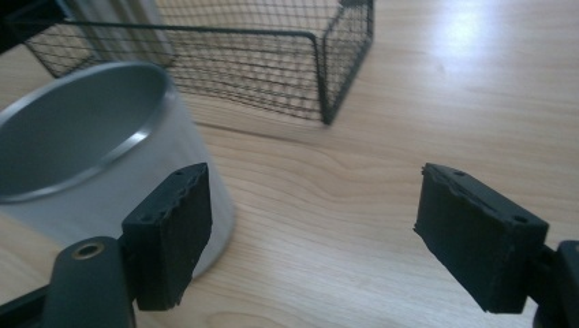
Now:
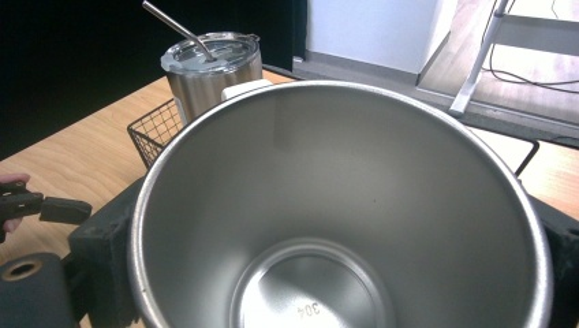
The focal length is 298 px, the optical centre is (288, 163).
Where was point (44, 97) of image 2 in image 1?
out of view
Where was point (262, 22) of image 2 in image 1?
out of view
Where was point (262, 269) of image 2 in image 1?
out of view
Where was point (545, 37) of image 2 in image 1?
out of view
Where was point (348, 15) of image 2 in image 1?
out of view
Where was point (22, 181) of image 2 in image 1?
out of view
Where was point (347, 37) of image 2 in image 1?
out of view
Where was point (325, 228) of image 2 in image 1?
out of view
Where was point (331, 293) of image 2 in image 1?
out of view
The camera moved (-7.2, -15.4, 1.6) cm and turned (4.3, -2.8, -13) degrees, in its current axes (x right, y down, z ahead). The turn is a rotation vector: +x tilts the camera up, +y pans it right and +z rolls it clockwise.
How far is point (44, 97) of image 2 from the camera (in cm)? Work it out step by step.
Match in image 1: out of view, so can't triangulate
Depth ≈ 84.3 cm
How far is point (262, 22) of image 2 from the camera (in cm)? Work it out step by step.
Match in image 1: out of view, so can't triangulate
Depth ≈ 144.9 cm
